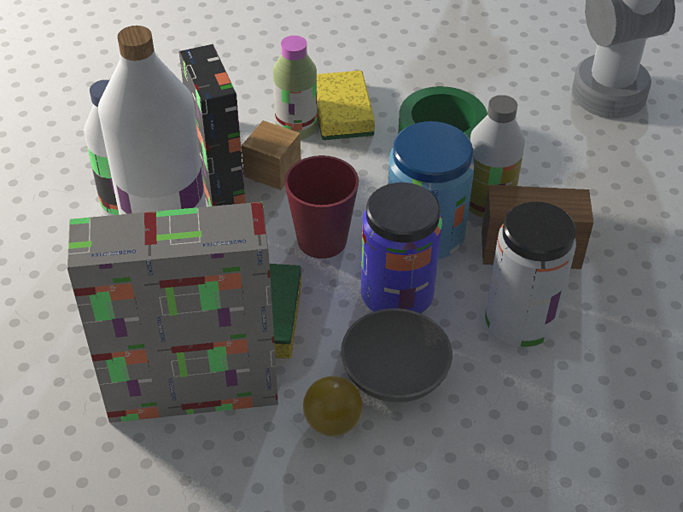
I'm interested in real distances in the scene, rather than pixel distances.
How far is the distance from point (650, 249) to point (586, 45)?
0.371 m

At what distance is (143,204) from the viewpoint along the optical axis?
40.93 inches

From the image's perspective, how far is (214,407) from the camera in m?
1.048

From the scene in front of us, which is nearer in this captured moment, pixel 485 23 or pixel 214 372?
pixel 214 372

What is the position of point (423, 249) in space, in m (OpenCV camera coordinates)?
(0.079, -0.006, 1.053)

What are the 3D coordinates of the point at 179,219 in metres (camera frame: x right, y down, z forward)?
(-0.137, -0.031, 0.914)

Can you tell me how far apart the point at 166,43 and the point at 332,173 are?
1.319ft

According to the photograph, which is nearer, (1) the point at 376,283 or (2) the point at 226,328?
(2) the point at 226,328

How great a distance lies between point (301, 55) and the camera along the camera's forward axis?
48.91 inches

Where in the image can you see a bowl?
(396, 355)

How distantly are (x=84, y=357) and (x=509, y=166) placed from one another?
0.486m

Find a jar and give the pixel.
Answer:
[530,273]

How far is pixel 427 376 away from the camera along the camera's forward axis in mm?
1077

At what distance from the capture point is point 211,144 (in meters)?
1.149

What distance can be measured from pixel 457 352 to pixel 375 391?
11.8 centimetres

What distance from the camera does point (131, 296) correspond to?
0.912 m

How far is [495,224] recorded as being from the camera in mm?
1138

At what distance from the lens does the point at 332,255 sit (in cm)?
119.0
